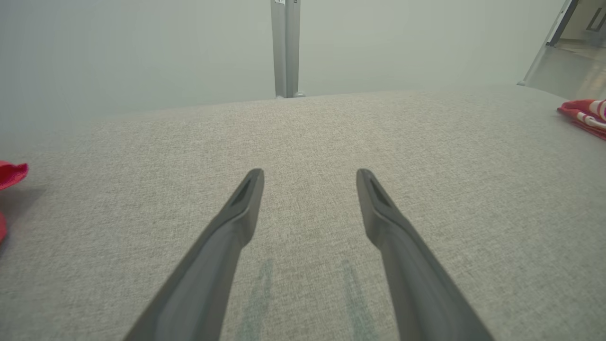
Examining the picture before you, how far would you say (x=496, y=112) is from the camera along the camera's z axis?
326mm

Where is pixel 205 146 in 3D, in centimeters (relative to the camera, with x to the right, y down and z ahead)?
(-9.9, -1.4, 22.9)

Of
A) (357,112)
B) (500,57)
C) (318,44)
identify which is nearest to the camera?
(357,112)

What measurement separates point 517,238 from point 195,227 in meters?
0.223

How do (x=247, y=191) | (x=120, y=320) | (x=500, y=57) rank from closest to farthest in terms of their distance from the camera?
(x=247, y=191) < (x=120, y=320) < (x=500, y=57)

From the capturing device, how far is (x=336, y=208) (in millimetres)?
171

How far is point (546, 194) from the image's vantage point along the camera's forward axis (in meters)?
0.191

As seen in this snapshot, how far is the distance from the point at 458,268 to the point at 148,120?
1.127 feet

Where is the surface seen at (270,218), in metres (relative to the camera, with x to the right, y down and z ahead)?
(-0.024, 0.041, 0.163)

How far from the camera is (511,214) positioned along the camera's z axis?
0.173m

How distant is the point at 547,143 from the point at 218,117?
0.395m

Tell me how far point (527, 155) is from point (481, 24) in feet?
2.381

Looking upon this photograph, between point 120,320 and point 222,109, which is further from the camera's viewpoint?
point 222,109

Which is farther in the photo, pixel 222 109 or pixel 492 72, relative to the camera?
pixel 492 72

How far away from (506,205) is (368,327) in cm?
15.2

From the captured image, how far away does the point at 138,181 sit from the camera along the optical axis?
0.187 meters

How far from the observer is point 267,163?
0.210 meters

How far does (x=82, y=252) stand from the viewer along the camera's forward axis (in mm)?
137

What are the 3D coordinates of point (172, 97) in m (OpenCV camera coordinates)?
(-0.339, -0.164, 0.587)

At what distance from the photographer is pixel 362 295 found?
0.413 ft

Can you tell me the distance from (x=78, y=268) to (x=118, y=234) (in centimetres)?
2.7

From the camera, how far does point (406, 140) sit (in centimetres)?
24.7

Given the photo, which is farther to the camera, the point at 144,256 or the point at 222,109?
the point at 222,109
